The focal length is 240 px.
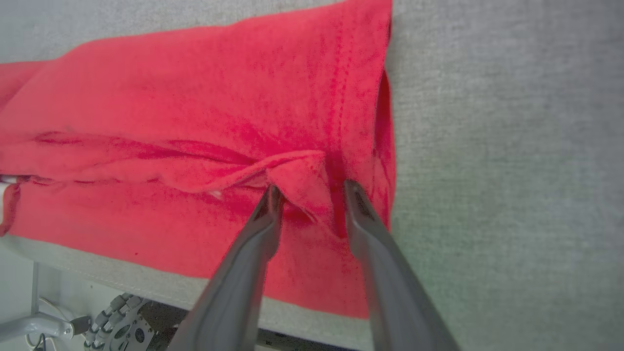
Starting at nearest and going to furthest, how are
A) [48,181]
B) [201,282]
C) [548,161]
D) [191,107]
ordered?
[548,161]
[191,107]
[201,282]
[48,181]

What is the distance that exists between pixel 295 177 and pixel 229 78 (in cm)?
5.5

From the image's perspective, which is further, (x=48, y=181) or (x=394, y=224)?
(x=48, y=181)

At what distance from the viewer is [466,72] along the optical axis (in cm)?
8.9

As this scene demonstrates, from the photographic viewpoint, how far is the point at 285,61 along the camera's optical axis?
3.88 inches

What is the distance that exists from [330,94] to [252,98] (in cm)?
3.6

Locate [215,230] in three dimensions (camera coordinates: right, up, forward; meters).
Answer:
(-0.053, -0.032, 0.131)

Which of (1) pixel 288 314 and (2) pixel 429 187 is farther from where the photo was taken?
(1) pixel 288 314

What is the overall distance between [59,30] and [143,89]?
5.96 inches

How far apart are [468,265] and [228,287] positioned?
0.294ft

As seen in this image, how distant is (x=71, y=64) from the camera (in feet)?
0.459

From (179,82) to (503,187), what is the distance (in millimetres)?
149

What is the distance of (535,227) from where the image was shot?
0.084 m

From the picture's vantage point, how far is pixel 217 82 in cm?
11.0

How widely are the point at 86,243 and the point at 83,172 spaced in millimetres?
58

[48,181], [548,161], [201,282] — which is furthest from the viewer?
[48,181]

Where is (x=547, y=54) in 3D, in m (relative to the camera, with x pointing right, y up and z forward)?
(0.085, 0.042, 0.081)

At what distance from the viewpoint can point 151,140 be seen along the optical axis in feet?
0.418

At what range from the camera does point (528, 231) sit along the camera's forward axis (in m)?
0.085

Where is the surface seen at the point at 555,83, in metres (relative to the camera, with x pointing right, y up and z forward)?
(0.087, 0.032, 0.080)

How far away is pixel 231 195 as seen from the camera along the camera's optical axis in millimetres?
125

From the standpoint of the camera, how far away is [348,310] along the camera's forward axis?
0.373 feet

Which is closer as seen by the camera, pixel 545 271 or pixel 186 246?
pixel 545 271
